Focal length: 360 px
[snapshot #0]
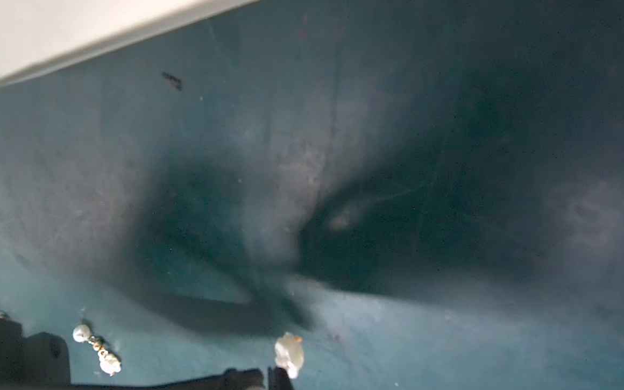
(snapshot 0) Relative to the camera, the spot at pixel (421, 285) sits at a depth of 11 cm.
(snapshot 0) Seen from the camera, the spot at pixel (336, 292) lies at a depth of 12 cm.
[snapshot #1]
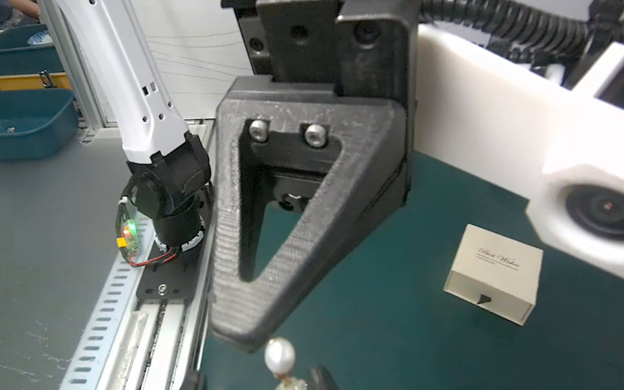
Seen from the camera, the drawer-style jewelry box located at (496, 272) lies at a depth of 46 cm.
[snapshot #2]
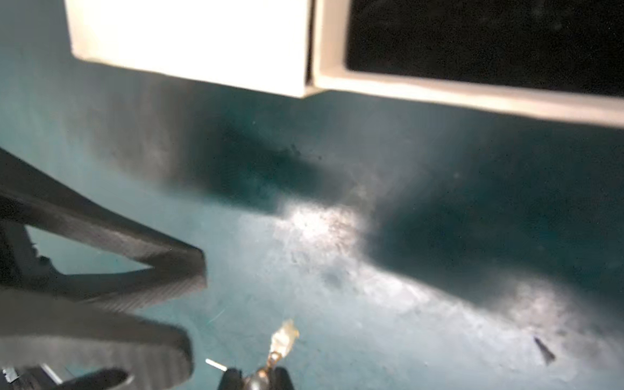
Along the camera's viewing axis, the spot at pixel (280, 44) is 7 cm out.
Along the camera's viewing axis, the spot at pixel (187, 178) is 15 cm out.
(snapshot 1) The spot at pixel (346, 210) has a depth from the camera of 12 cm.
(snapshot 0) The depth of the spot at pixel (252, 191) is 11 cm.
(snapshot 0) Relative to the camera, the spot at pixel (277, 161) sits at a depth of 10 cm.
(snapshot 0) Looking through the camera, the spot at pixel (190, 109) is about 10 cm away.
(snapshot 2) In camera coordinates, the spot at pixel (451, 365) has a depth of 12 cm.
